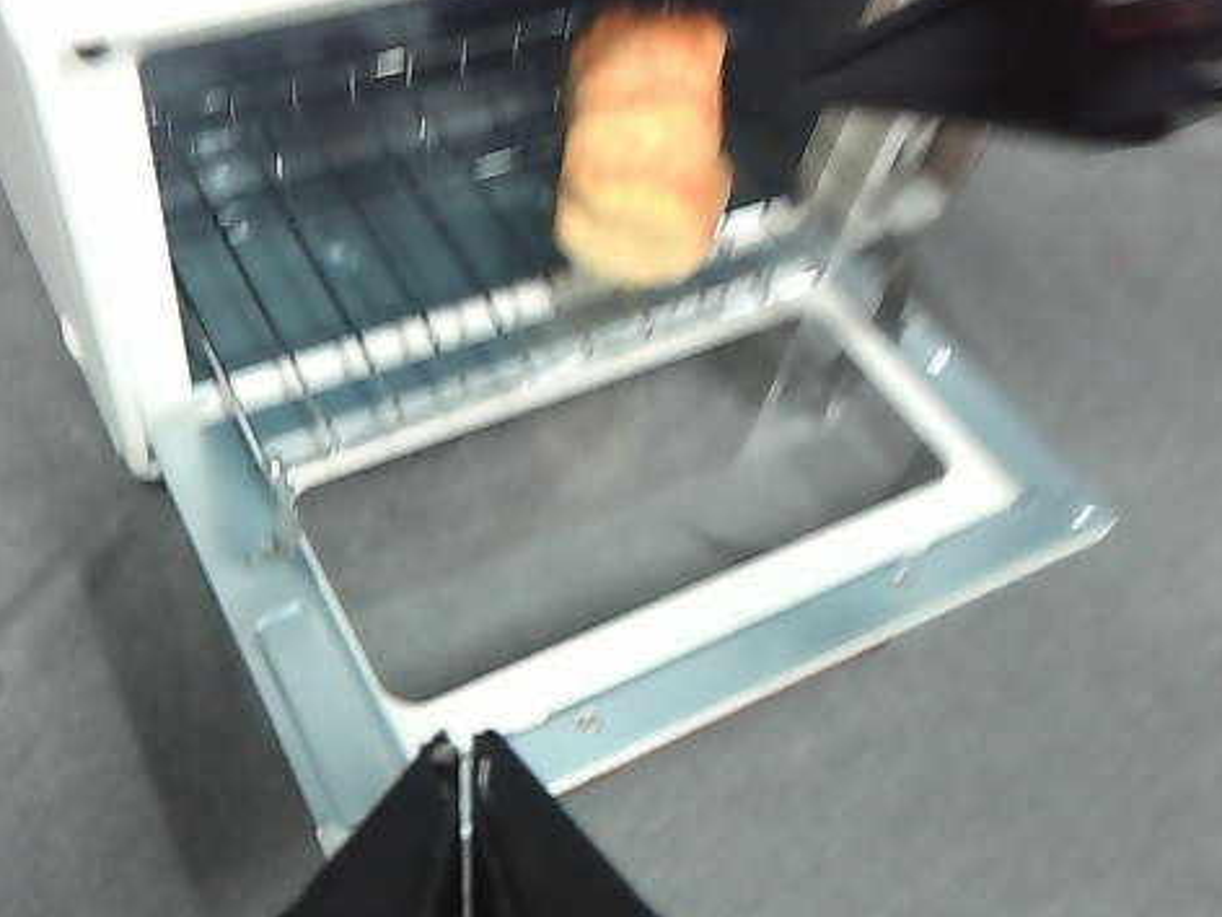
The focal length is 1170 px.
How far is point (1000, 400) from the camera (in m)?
0.487
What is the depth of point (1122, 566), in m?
0.447
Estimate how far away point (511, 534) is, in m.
0.431
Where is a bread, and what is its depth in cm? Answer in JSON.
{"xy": [648, 146], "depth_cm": 38.2}
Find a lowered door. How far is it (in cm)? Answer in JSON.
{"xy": [656, 679], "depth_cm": 35.8}
